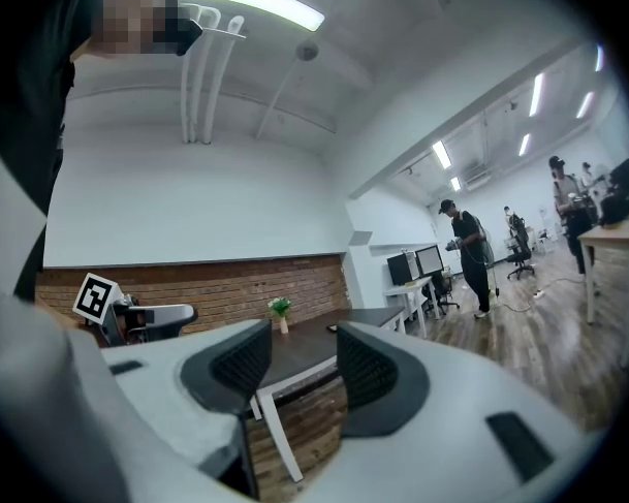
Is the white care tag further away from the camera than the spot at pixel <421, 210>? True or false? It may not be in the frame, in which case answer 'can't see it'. can't see it
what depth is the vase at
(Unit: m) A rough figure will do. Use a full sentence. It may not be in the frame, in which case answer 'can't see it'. The vase appears at a camera distance of 1.2 metres.
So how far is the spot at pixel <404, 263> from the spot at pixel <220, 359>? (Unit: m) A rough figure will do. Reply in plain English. Straight-line distance, the spot at pixel <404, 263> to the spot at pixel <220, 359>: 2.7 metres.
